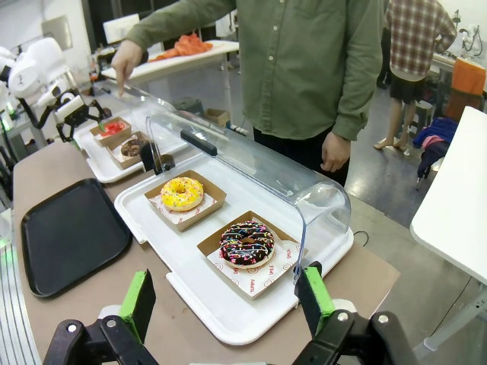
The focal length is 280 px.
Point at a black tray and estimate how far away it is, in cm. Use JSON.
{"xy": [74, 232], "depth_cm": 55.4}
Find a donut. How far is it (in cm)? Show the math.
Location: (247, 242)
Edge pixels: (220, 244), (274, 244)
Apparent size = 274 - 220 = 54 px
Real size: about 9.1 cm
Depth = focal length * real size / apparent size = 280 * 9.1 / 54 = 47.2 cm
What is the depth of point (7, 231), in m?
0.710
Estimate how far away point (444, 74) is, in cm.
185.8
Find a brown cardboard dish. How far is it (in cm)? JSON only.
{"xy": [215, 193], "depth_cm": 59.4}
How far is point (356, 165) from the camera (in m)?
1.963
